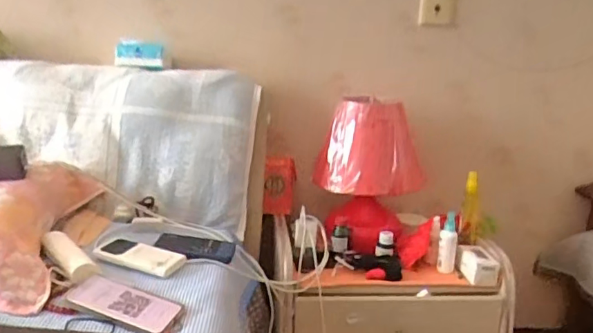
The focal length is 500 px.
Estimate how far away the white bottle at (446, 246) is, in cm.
111.0
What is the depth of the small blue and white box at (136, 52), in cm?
119.5
